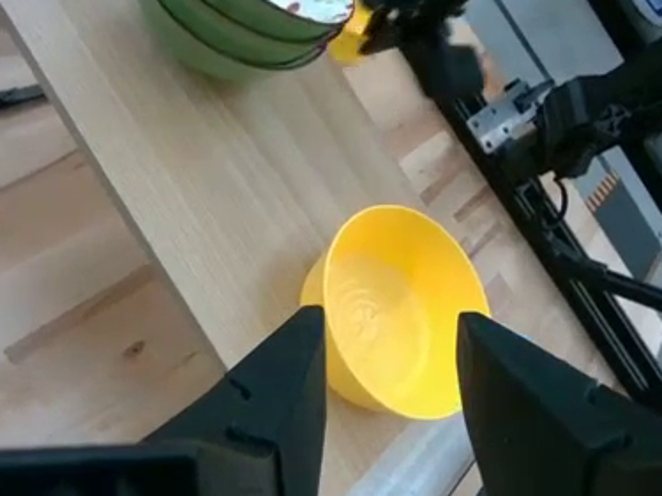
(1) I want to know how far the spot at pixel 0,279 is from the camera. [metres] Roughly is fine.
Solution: 0.37 m.
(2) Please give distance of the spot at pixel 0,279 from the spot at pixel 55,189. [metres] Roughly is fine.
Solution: 0.07 m.
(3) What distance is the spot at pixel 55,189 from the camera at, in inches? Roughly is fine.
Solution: 16 in.
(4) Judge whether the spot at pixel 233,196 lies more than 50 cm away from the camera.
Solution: No.
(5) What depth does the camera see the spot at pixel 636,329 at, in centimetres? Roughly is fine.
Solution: 75 cm.
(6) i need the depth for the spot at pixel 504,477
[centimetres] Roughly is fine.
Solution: 8 cm.
